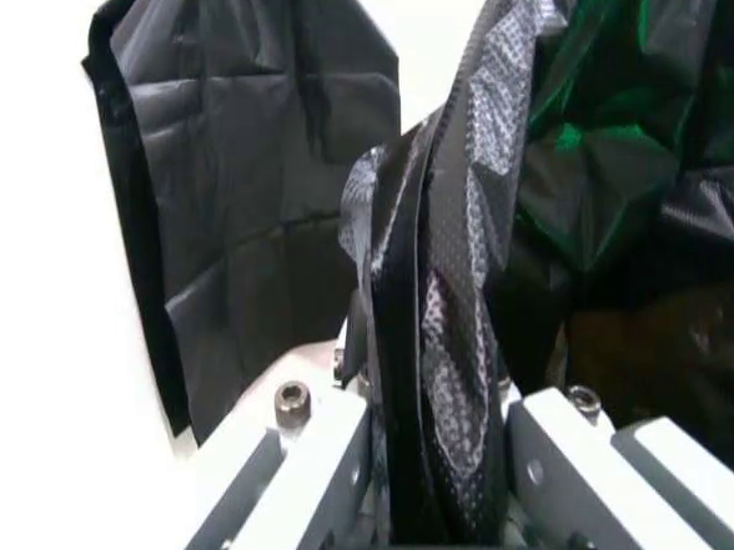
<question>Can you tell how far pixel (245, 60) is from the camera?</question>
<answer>Estimated at 36 cm.</answer>
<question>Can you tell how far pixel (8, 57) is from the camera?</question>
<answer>Estimated at 27 cm.</answer>
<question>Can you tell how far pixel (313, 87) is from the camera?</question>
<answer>Estimated at 41 cm.</answer>
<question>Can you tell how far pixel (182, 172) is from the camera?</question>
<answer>Estimated at 32 cm.</answer>
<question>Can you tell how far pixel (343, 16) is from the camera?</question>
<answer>Estimated at 41 cm.</answer>
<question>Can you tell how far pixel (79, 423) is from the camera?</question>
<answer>Estimated at 33 cm.</answer>
